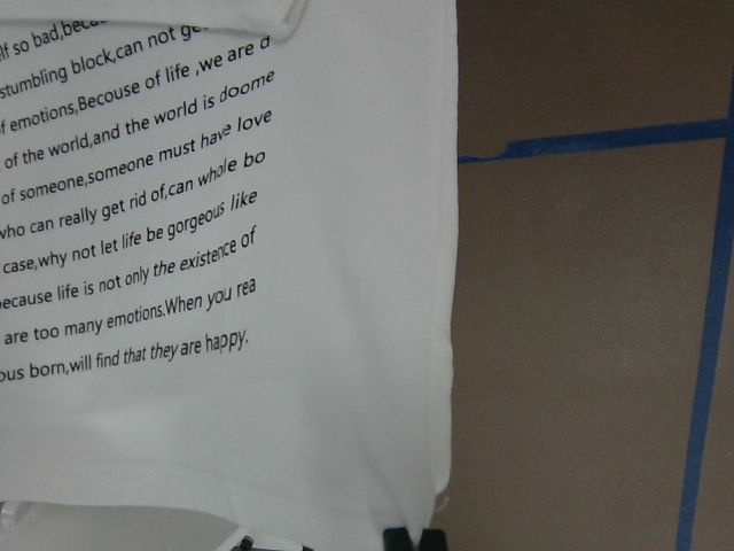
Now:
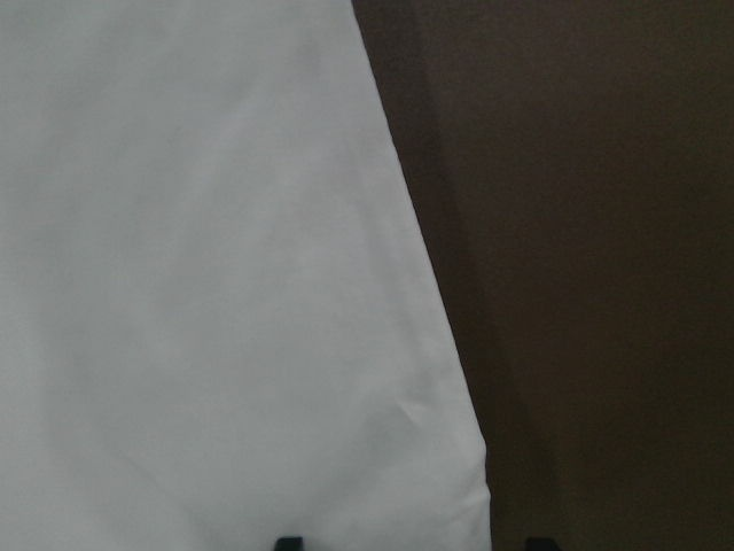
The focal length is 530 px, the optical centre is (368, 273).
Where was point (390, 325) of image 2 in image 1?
out of view
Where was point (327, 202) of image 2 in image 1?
out of view
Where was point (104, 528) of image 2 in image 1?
out of view
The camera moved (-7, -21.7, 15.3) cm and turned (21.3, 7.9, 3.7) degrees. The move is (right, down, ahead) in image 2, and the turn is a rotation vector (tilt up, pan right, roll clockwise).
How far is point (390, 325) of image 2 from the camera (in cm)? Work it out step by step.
Same point in image 1: out of view, so can't triangulate
Depth: about 15.6 cm
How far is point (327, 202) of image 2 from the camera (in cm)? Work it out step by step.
Same point in image 1: out of view, so can't triangulate
Depth: about 15.9 cm
